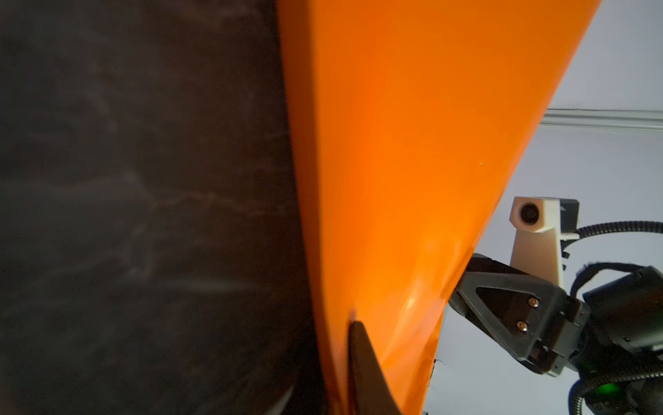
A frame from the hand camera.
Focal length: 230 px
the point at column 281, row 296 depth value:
7 centimetres
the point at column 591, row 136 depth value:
58 centimetres
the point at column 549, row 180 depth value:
62 centimetres
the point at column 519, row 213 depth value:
24 centimetres
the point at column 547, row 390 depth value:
59 centimetres
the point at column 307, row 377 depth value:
7 centimetres
